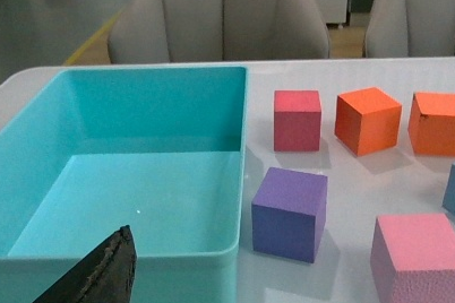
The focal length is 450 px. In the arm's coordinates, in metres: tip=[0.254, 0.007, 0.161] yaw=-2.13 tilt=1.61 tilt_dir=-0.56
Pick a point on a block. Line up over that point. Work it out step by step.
Block: pixel (420, 262)
Where the gripper would land: below the picture
Offset right in the picture ~ 0.115 m
Offset up in the picture ~ 0.170 m
Picture right, in the arm's axes = (cos(yaw), sin(yaw)) = (cos(-2.13), sin(-2.13)) = (-0.531, -0.848)
Picture up, in the arm's axes = (-sin(yaw), cos(yaw)) = (0.848, -0.531)
Move = offset right * picture right + offset up * picture up = 0.115 * (-0.531, -0.848) + 0.170 * (0.848, -0.531) = (0.083, -0.188) m
New position = tip + move = (0.254, 0.007) + (0.083, -0.188) = (0.337, -0.181) m
Distance to move = sqrt(0.083**2 + (-0.188)**2) = 0.206 m
Already lined up (within 0.02 m)? 0.206 >= 0.02, so no
